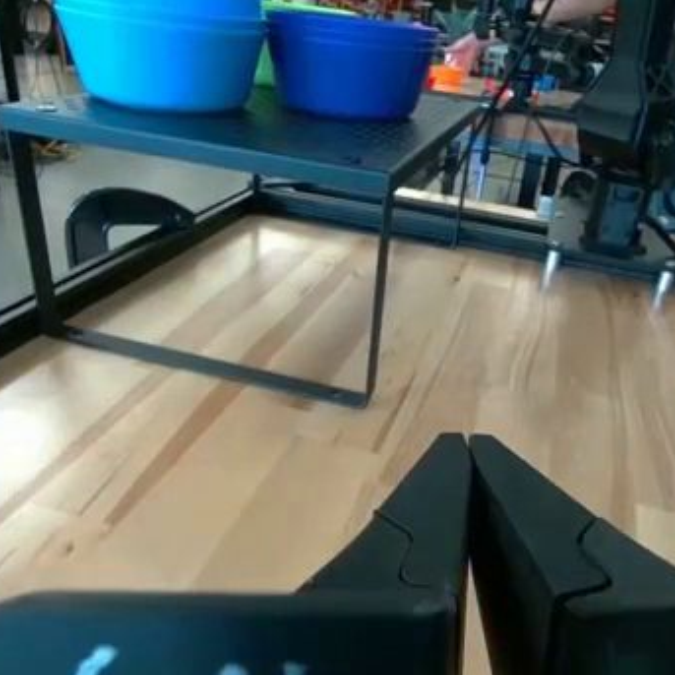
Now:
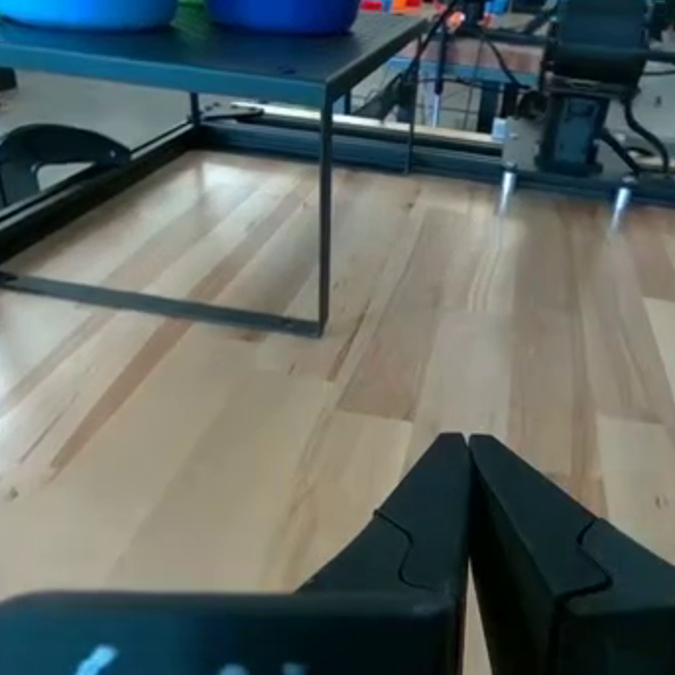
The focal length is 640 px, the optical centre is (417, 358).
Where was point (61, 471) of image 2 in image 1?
[115, 528]
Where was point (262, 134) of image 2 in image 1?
[317, 203]
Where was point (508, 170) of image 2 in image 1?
[553, 248]
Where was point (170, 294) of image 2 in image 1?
[224, 356]
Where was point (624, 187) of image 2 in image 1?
[667, 271]
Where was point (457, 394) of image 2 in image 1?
hidden
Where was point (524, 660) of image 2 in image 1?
on the gripper
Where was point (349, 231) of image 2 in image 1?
[396, 302]
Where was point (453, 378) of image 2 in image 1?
hidden
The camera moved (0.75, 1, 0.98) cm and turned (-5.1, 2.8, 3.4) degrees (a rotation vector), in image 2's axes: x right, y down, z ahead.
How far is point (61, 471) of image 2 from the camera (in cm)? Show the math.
Match in image 1: (115, 528)
Lens distortion: small
With the camera's turn undone = (115, 528) rotated by (5.1, -2.8, -3.4) degrees = (92, 490)
Parallax in x = 92 - 61 = 31 px
Pixels from centre = 92 - 417 = -325 px
Depth = (focal length * move right - pixels from centre * move ahead) / parallax = (640 * 0.75 - (-325) * 0.98) / 31 = (480 - (-318.5)) / 31 = 798.5 / 31 = 25.8 cm
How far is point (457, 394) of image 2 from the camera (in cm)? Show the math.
Match in image 1: hidden, so can't triangulate
Depth ≈ 32.8 cm
